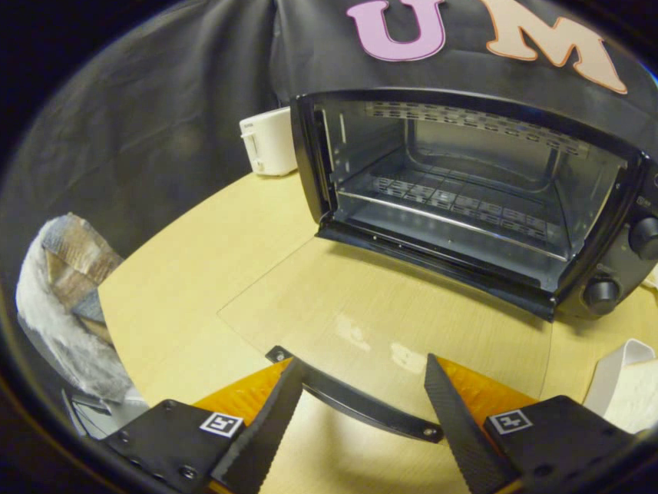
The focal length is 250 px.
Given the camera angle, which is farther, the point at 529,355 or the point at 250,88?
the point at 250,88

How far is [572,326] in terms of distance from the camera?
14.4 cm

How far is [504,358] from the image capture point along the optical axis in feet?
0.500

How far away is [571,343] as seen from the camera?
0.437 ft

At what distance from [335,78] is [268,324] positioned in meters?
0.761

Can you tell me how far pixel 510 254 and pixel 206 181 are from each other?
0.768 m

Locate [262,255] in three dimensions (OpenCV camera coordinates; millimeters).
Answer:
(-86, 11, 317)

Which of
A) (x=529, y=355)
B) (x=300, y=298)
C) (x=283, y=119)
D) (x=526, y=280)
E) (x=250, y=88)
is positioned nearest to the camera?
(x=529, y=355)

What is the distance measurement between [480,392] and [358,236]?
0.676ft

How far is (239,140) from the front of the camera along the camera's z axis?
68.7cm

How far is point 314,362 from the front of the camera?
196 mm

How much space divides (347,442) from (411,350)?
0.343 feet

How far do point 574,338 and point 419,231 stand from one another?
21.4 centimetres

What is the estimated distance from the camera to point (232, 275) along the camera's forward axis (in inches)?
11.91

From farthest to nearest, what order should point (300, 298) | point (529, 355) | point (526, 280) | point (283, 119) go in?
1. point (283, 119)
2. point (300, 298)
3. point (526, 280)
4. point (529, 355)

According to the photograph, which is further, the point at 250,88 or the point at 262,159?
the point at 250,88

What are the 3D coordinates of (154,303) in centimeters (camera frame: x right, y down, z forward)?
(-26.0, 8.5, 29.5)

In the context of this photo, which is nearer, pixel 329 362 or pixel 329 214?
pixel 329 362

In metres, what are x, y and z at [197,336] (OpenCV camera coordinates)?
(-0.152, 0.108, 0.238)

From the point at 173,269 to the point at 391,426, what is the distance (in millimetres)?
376

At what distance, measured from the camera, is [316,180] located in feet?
0.797

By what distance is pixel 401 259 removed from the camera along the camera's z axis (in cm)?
24.0

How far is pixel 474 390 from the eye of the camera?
8.3cm
